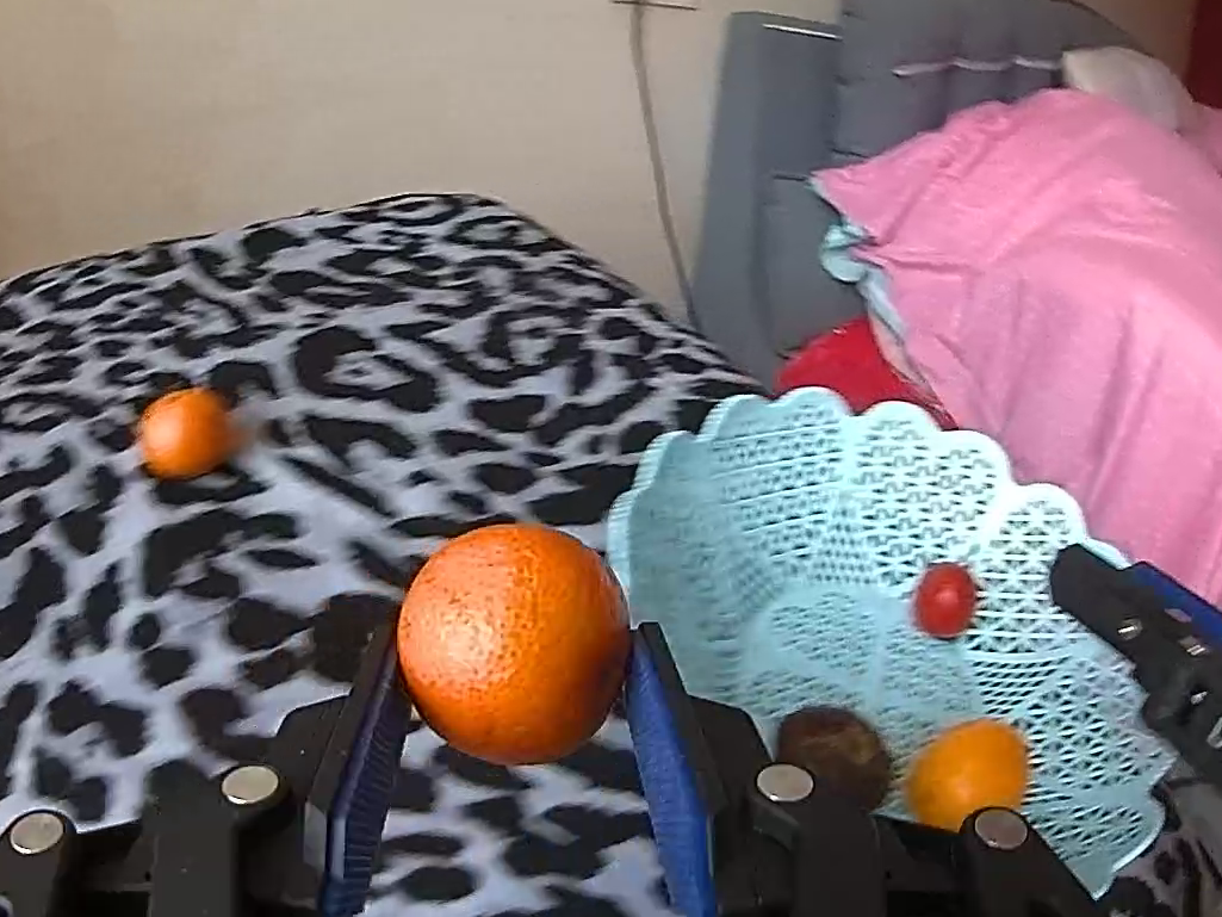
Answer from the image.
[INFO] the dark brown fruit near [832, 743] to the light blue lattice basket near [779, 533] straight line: 0.103 meters.
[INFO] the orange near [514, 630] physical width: 0.035 meters.
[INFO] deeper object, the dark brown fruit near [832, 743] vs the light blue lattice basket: The light blue lattice basket.
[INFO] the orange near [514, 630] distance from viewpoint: 0.102 meters.
